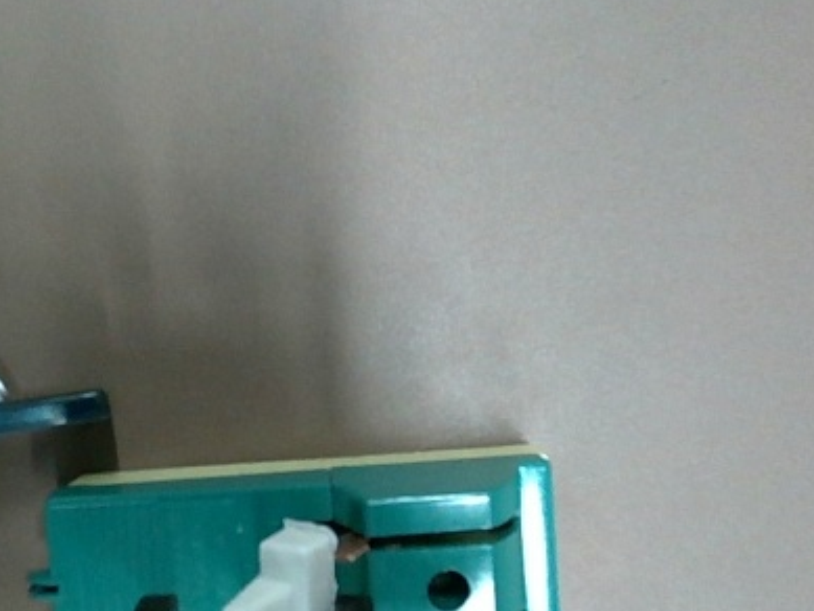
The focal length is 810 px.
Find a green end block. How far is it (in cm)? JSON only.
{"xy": [455, 572], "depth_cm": 16.9}
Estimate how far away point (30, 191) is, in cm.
21.6
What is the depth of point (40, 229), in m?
0.217
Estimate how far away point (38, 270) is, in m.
0.217
